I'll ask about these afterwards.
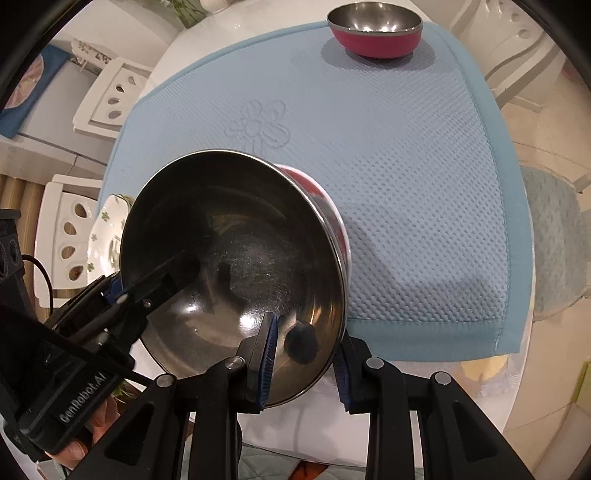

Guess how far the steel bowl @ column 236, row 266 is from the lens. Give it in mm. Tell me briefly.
Approximately 136 mm.
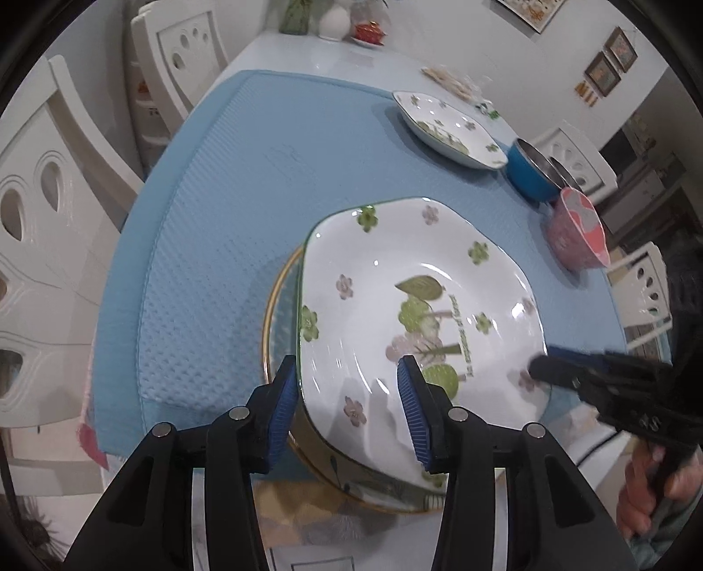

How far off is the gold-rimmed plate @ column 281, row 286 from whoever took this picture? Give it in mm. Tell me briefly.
Approximately 139 mm.
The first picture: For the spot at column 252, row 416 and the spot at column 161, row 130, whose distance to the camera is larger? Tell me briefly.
The spot at column 161, row 130.
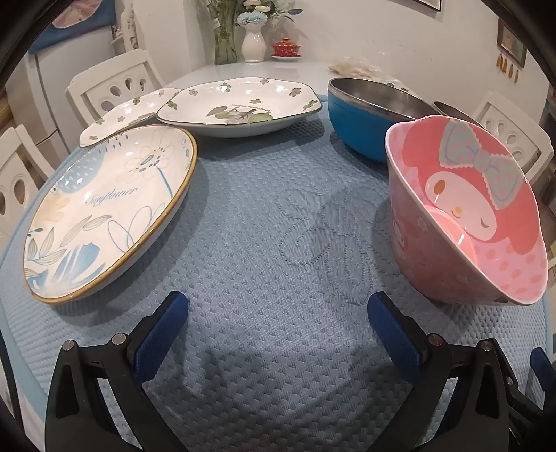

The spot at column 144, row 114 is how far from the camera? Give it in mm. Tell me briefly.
The camera is 280 mm from the spot at column 144, row 114.
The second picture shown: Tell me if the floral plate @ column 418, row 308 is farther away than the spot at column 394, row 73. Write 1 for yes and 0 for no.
0
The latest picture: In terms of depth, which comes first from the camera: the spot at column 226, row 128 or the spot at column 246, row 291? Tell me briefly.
The spot at column 246, row 291, I think.
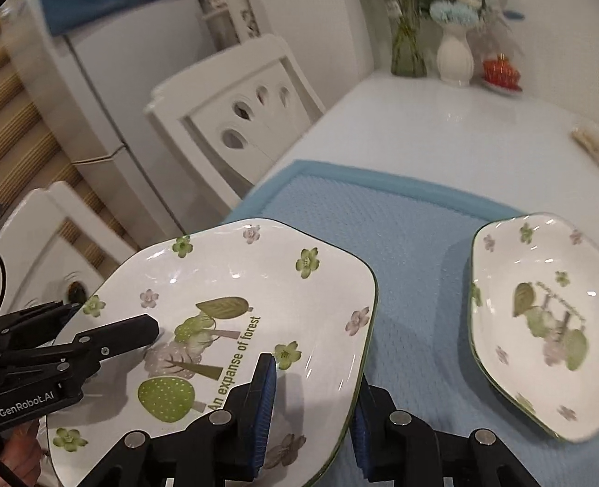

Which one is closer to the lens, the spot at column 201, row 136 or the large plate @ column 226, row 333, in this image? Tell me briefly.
Pretty sure it's the large plate @ column 226, row 333.
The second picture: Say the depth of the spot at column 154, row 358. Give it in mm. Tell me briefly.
Around 128 mm.
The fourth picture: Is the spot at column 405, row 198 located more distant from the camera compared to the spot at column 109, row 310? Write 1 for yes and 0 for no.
1
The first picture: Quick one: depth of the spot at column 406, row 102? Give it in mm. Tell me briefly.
The camera is 175 mm from the spot at column 406, row 102.
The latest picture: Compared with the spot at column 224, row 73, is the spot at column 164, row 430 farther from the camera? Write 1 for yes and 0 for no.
0
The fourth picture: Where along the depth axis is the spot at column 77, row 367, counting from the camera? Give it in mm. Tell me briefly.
It's 99 mm away.
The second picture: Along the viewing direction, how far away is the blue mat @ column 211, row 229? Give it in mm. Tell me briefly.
174 mm from the camera.
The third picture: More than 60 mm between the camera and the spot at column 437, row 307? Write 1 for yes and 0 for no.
1
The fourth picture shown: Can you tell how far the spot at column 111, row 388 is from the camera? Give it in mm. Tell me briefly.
It's roughly 123 mm from the lens.
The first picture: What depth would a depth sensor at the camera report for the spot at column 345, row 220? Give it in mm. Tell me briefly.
189 mm, roughly.
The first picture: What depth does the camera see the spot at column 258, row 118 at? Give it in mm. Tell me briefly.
Looks like 232 mm.
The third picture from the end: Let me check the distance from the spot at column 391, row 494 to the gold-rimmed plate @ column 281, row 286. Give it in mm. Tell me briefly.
Just about 119 mm.
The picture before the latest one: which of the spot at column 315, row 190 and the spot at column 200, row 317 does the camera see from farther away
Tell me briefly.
the spot at column 315, row 190
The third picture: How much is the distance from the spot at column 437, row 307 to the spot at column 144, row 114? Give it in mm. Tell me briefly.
I'd say 455 mm.
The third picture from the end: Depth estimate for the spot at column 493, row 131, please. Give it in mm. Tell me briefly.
Roughly 503 mm.
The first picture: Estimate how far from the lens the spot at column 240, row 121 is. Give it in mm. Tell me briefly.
I'd say 241 mm.
